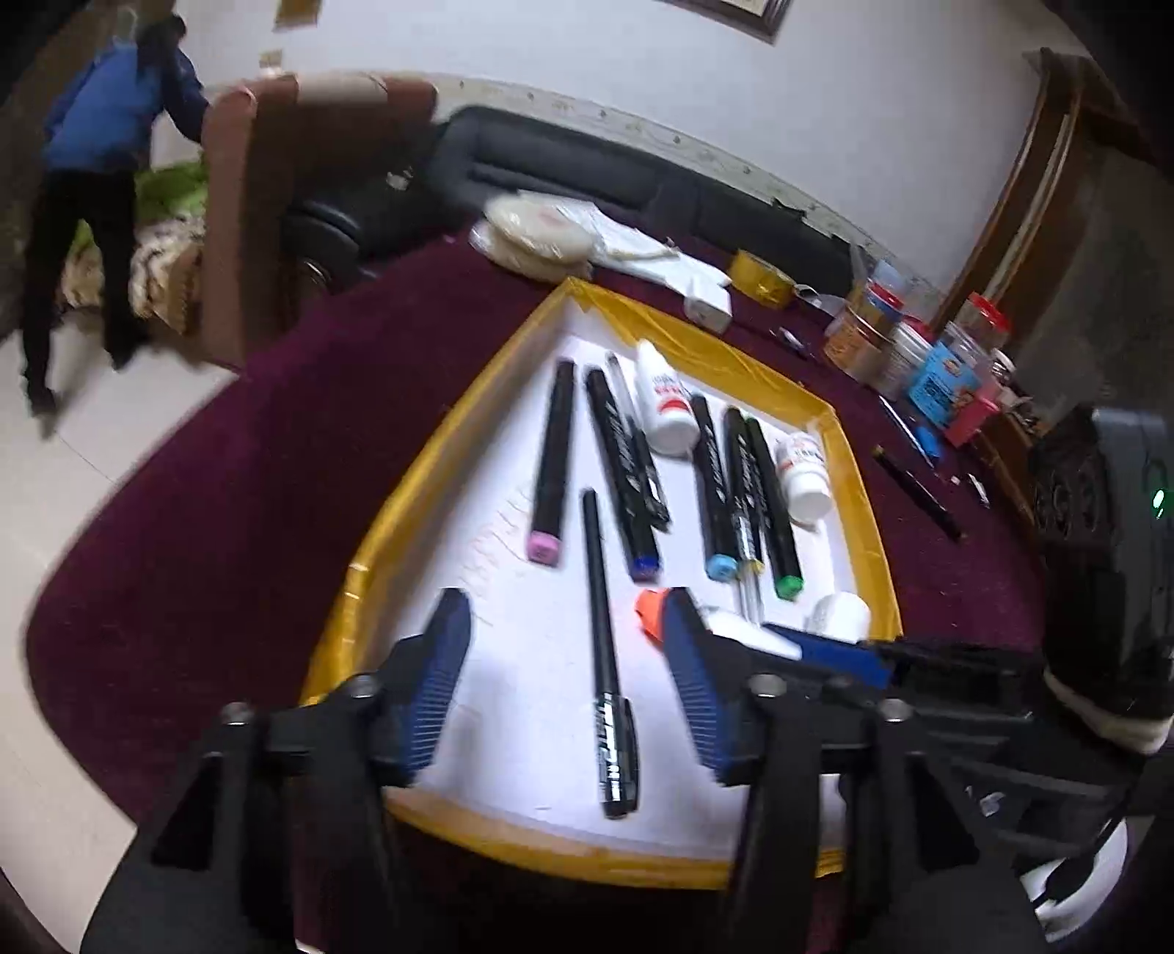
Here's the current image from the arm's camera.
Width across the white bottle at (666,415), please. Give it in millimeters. approximately 30mm
